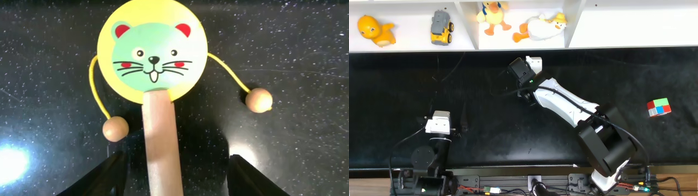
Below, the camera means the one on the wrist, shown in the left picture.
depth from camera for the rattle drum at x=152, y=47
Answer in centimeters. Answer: 8.3 cm from the camera.
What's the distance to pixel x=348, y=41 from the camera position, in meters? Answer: That's 0.098 m.
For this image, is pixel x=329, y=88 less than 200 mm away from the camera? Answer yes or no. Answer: yes
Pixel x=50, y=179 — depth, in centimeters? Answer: Its depth is about 10.1 cm.
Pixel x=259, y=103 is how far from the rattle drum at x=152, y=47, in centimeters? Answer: About 5.4 cm, straight-line.
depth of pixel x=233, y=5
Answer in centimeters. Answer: I'd say 9.6 cm.
